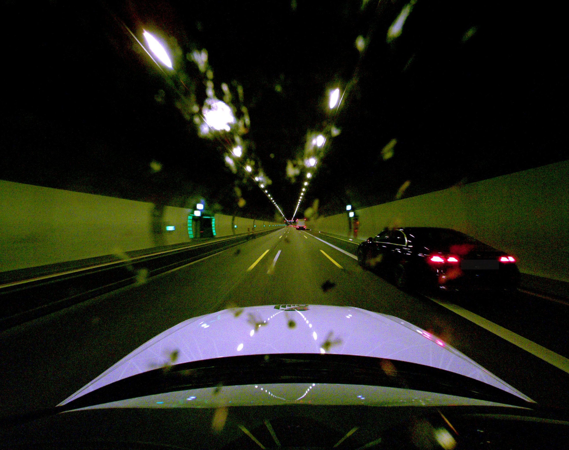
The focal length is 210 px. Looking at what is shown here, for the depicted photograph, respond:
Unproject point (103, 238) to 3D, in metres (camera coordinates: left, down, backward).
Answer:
(9.59, 0.78, -11.01)

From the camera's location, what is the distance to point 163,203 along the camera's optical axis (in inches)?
626

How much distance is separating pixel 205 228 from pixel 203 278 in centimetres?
2052

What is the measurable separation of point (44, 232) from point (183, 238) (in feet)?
34.6

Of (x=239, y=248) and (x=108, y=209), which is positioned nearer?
(x=108, y=209)

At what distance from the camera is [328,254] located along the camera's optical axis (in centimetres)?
1087

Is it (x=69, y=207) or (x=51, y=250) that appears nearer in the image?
(x=51, y=250)

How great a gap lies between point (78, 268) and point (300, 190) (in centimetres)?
3210

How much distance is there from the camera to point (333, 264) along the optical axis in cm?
838

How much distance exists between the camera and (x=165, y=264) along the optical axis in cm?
743

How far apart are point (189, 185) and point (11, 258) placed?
37.2ft

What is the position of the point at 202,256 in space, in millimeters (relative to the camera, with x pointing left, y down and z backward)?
(4202, 1571, -10457)

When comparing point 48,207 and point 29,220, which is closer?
point 29,220

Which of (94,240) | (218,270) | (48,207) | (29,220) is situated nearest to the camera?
(218,270)

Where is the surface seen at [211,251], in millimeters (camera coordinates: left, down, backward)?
(4196, 1471, -11622)

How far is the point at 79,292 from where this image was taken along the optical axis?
440cm

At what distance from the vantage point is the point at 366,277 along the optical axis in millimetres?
6187

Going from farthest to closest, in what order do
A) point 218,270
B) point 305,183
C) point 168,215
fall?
point 305,183 → point 168,215 → point 218,270

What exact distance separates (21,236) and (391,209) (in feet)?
60.0

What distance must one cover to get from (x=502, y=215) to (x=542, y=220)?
112 cm

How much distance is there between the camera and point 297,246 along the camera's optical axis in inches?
593

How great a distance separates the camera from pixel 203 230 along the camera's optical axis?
25.4 metres

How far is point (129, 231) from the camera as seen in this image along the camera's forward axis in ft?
42.2
